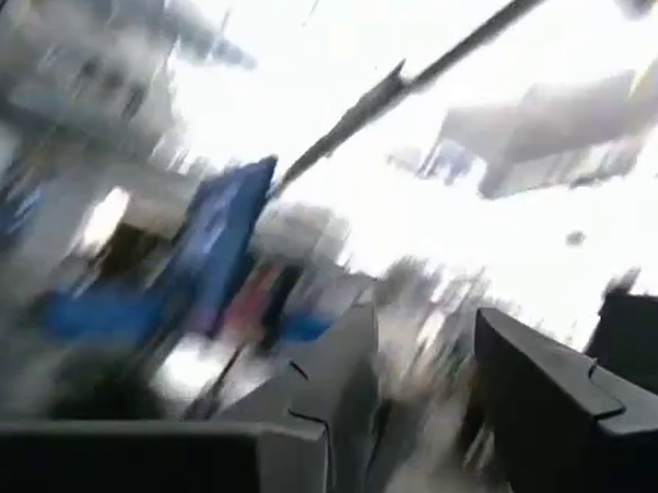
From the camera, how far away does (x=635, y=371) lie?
166.6cm

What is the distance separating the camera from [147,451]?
3.7 centimetres

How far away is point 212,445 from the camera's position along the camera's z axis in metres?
0.04

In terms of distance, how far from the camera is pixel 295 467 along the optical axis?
36 millimetres

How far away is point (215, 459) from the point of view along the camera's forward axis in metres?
0.04

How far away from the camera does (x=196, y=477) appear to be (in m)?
0.04

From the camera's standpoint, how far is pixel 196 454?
0.04 meters

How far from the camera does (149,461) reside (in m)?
0.04

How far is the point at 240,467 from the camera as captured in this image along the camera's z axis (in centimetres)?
3.6
